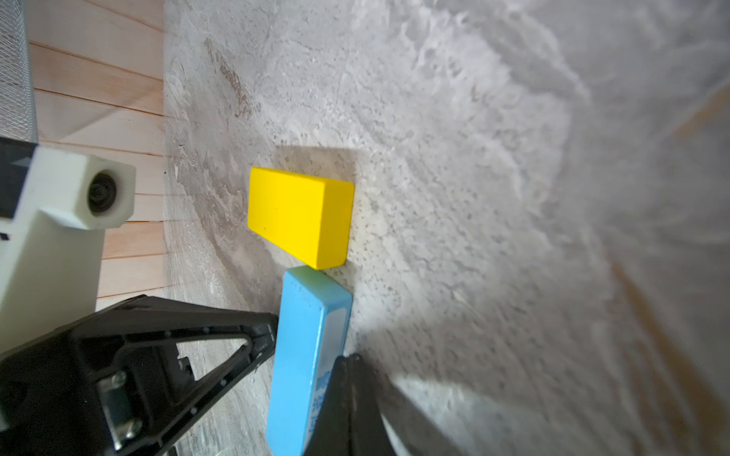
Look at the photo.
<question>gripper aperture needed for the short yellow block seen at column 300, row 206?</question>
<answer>0.029 m</answer>
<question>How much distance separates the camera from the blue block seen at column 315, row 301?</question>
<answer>0.087 m</answer>
